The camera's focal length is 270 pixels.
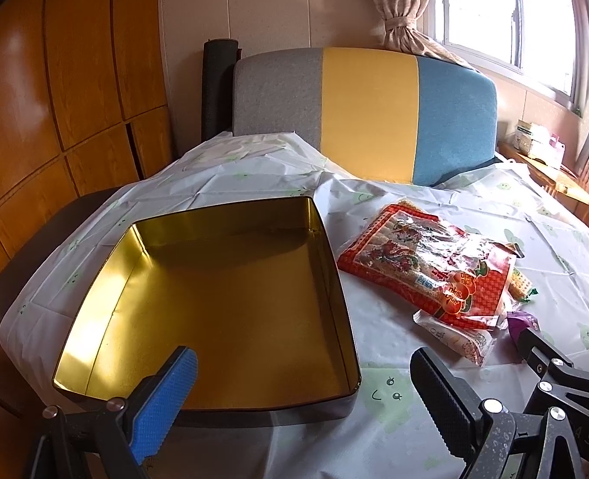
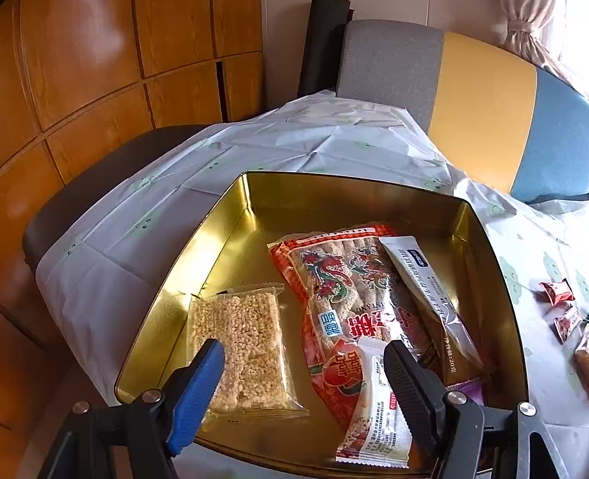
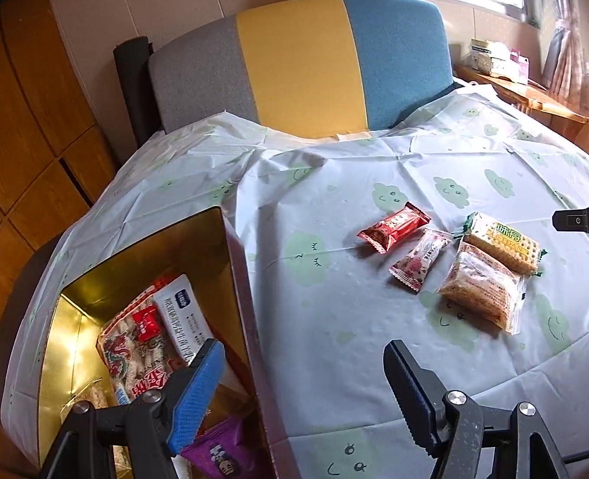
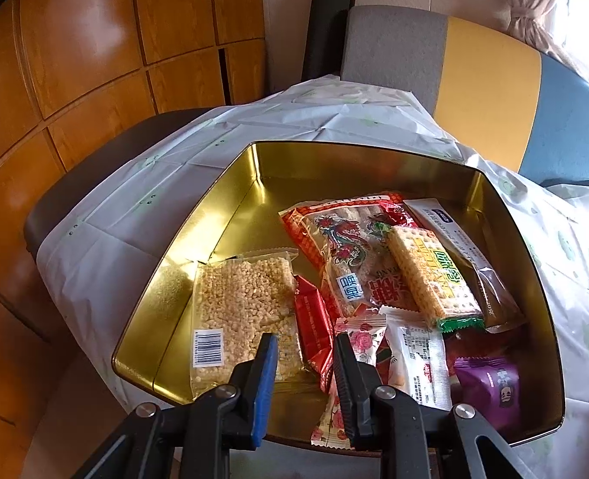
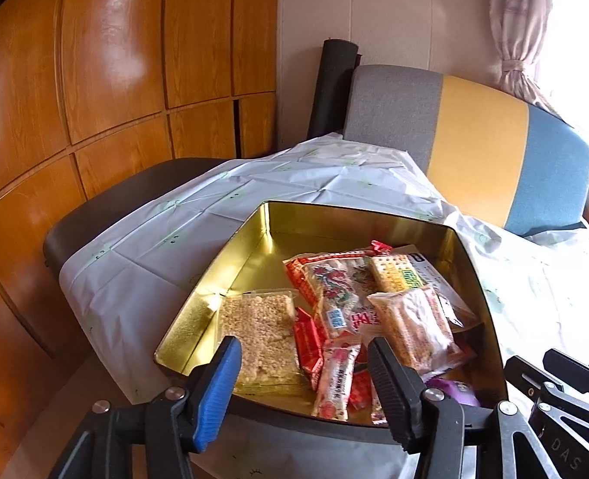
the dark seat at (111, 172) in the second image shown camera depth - 0.506 meters.
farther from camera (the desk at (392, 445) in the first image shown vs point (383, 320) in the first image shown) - Point (383, 320) in the first image shown.
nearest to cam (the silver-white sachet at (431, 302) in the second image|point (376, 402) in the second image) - Point (376, 402) in the second image.
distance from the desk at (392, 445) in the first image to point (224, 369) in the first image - 0.161 meters.
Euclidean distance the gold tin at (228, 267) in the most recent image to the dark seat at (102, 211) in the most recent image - 0.459 meters.
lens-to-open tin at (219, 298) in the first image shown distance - 0.291 meters.
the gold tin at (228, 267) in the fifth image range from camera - 0.297 meters.
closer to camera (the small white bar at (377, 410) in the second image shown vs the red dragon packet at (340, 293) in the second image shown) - The small white bar.
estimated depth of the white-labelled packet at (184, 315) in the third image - 0.224 meters.
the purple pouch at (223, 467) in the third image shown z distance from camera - 0.115 meters.
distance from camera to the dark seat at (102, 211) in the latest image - 0.519 meters.
